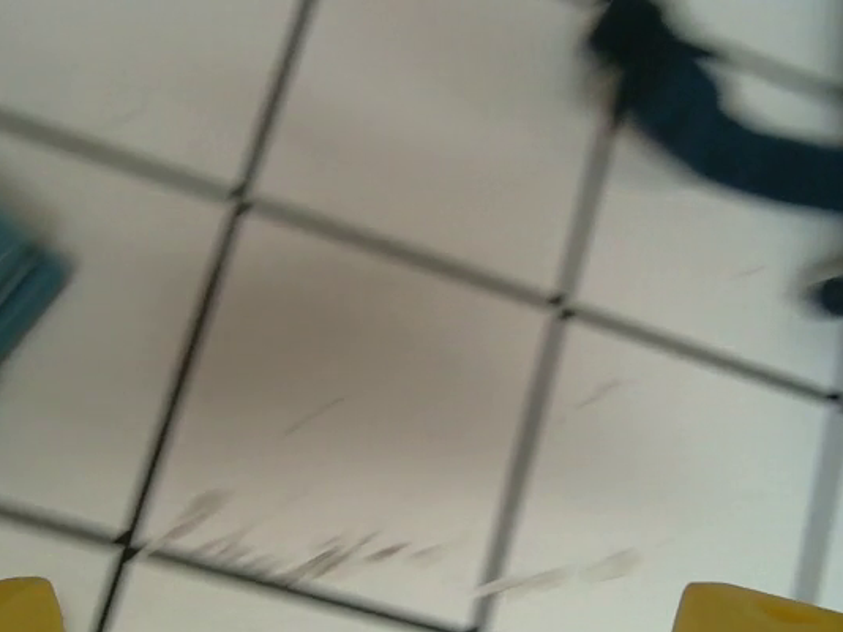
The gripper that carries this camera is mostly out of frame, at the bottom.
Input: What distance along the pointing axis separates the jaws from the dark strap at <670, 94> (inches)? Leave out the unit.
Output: 5.3
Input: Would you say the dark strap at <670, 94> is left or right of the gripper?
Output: right
